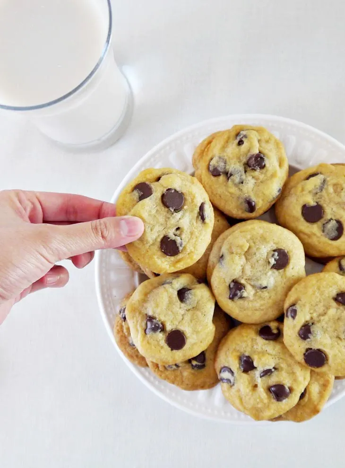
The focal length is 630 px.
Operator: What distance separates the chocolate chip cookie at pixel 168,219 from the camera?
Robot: approx. 15.3 inches
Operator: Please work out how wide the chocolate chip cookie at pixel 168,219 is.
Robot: approx. 2.5 inches
